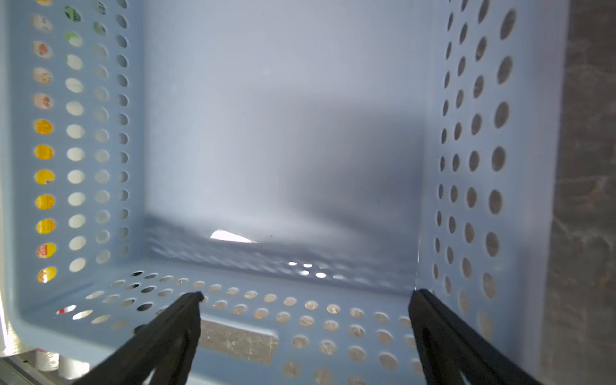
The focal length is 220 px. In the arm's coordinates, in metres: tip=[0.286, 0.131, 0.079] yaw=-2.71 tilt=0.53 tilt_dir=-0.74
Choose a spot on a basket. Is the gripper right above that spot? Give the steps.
Basket: at (343, 135)
Going straight down, the gripper lands at: (325, 261)
Error right in the image ≈ 0.014 m
Error up in the image ≈ 0.087 m
Image right, in the arm's axes = (cos(yaw), sin(yaw)) = (cos(-2.71), sin(-2.71)) = (-0.908, -0.418)
Image up, in the arm's axes = (-sin(yaw), cos(yaw)) = (0.418, -0.908)
Move = error right × image right + error up × image up = 0.014 × (-0.908, -0.418) + 0.087 × (0.418, -0.908) = (0.024, -0.085) m
New position = tip + move = (0.286, 0.131) + (0.024, -0.085) = (0.310, 0.046) m
Distance to move = √(0.024² + (-0.085)²) = 0.088 m
Lined up (within 0.02 m)? 0.088 ≥ 0.02, so no
